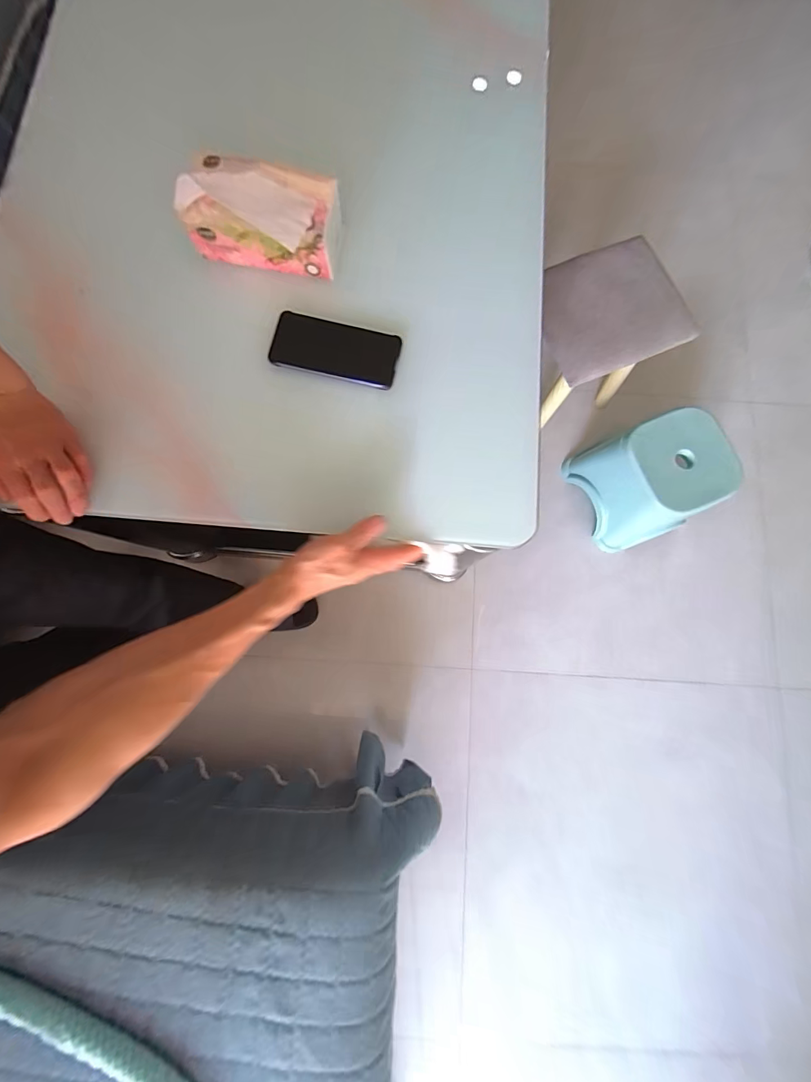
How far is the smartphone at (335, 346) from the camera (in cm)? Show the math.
Edges: (273, 336), (398, 364)
Physical size parallel to the image plane: about 16.8 cm
Size in the image = sqrt((398 - 273)^2 + (364 - 336)^2) = 128 px
Focal length: about 400 px
Distance = focal length * physical size / size in the image = 400 * 16.8 / 128 = 52.5 cm
